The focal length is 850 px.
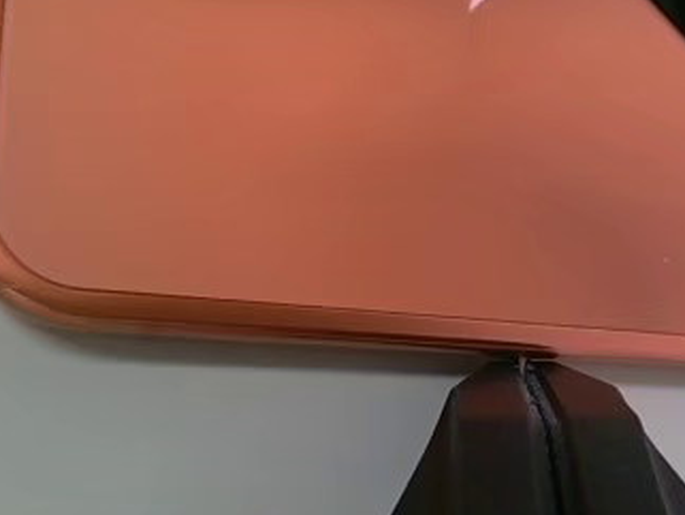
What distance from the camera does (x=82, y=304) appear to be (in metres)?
0.08

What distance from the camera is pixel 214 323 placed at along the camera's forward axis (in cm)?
8.5

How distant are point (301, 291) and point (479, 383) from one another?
0.02 metres

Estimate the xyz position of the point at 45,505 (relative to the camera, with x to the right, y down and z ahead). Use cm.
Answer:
(-2.9, 2.5, 8.6)

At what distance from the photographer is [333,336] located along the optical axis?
0.288 ft

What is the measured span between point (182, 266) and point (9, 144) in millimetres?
19

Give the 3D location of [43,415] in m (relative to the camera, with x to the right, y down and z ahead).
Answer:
(-0.030, 0.016, 0.088)

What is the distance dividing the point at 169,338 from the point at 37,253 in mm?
15

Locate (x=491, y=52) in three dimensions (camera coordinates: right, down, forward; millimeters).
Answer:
(17, -23, 96)

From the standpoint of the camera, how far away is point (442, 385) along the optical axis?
0.10 meters

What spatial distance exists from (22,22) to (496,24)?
4.9cm

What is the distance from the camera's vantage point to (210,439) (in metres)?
0.09

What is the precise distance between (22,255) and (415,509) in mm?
44

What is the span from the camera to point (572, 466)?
2.61 inches

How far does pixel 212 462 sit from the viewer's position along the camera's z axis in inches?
3.56

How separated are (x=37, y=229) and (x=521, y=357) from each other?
1.98 inches

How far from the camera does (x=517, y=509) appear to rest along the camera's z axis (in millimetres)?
62

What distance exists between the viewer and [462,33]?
0.10 metres
